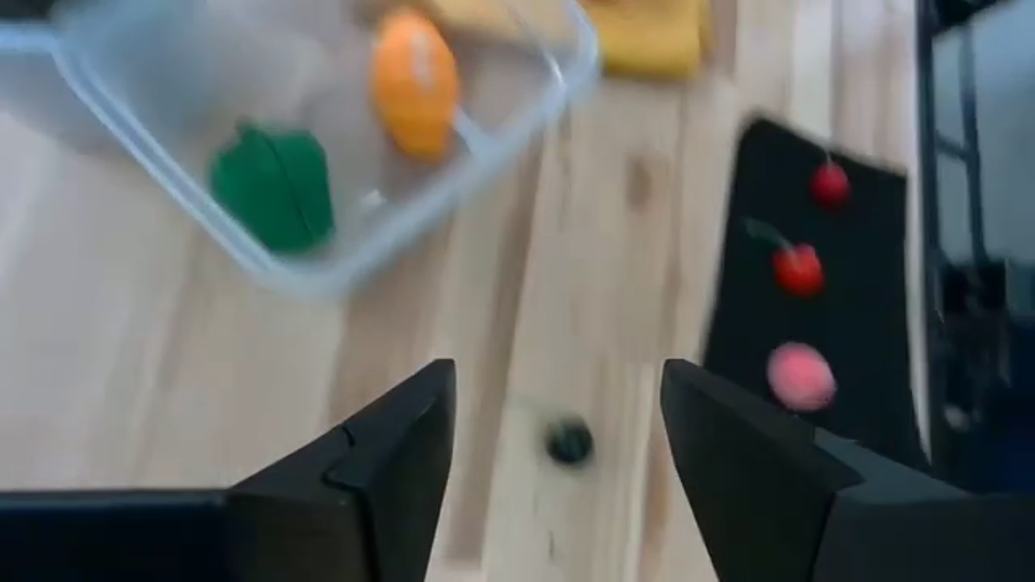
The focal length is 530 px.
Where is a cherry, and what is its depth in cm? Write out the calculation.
Pixel: (796, 261)
Opposite edges: (774, 228), (813, 295)
Size in pixels = sqrt((813 - 774)**2 + (295 - 228)**2) = 78 px
True size ~ 5.0 cm
Distance = focal length * true size / size in pixels = 530 * 5.0 / 78 = 34.0 cm
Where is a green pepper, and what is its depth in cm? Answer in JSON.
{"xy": [270, 180], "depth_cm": 21.2}
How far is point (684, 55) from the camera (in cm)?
33.6
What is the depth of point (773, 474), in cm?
6.9
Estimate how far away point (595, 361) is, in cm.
30.0
